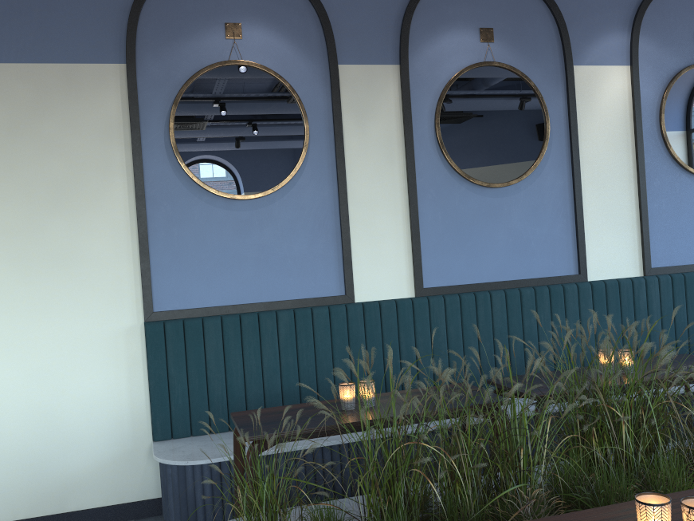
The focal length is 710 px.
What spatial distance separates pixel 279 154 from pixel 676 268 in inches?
119

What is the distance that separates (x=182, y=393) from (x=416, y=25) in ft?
9.13

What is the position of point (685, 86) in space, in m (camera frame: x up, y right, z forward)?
(1.29, 2.51, 5.23)

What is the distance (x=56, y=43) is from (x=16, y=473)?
2461 mm

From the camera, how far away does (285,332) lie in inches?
171

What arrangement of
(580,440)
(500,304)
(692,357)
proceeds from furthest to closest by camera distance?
(500,304) → (692,357) → (580,440)

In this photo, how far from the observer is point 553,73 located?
195 inches

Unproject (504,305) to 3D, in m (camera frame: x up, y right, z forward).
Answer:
(-0.30, 1.06, 4.75)

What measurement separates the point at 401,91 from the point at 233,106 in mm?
1111

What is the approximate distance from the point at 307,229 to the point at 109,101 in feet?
4.58

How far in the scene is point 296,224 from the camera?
4.45m

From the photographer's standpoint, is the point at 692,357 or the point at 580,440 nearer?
the point at 580,440

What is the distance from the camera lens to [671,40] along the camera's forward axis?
17.1 feet

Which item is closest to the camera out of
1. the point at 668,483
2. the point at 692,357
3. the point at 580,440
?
the point at 668,483

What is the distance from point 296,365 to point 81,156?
69.7 inches

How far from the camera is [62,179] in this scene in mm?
4080

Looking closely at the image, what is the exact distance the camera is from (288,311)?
4.36 m

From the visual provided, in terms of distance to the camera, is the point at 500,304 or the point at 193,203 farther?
the point at 500,304

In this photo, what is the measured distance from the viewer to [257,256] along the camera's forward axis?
14.4ft

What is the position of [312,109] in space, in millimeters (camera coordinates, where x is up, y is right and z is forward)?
(956, -217, 4476)

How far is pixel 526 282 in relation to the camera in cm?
486

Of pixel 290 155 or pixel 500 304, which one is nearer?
pixel 290 155

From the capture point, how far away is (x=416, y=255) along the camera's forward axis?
15.2ft
